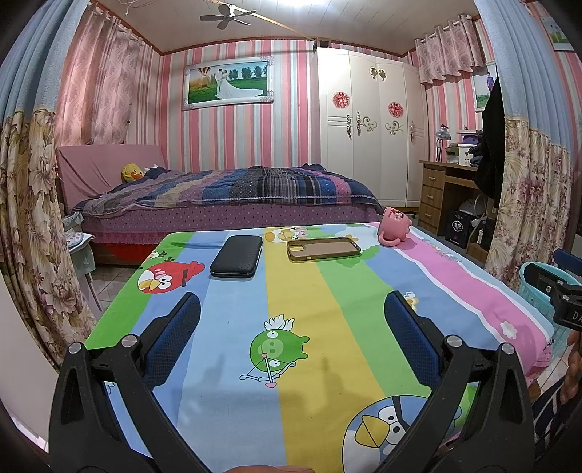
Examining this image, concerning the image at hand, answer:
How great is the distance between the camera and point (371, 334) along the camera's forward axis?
0.241 m

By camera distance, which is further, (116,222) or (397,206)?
(397,206)

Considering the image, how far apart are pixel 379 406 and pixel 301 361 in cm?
9.6

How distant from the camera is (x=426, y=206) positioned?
6.973 ft

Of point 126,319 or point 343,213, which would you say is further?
point 343,213

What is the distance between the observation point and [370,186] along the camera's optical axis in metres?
2.670

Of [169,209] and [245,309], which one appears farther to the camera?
[169,209]

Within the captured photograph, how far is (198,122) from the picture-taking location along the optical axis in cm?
278.6

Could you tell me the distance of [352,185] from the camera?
1.299m

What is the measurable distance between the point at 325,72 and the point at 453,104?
5.452 feet

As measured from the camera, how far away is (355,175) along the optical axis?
2.614m

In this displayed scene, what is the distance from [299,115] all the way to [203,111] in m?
1.390

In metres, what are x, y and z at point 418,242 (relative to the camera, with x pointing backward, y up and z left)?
(-0.497, -0.027, -0.319)

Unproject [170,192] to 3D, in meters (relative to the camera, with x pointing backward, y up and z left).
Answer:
(-1.281, 0.252, 0.773)

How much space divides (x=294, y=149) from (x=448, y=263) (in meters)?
2.958

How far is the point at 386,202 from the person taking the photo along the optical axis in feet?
9.010

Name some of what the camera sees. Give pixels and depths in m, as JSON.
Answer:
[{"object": "white wardrobe", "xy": [367, 124], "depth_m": 2.433}, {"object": "black case", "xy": [236, 255], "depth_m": 0.423}, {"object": "brown phone cover", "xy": [323, 248], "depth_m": 0.476}, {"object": "wooden desk", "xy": [442, 189], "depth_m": 1.836}, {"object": "table", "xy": [302, 302], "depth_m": 0.310}, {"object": "bed", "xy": [225, 193], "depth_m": 1.233}]

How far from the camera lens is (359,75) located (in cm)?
223.1
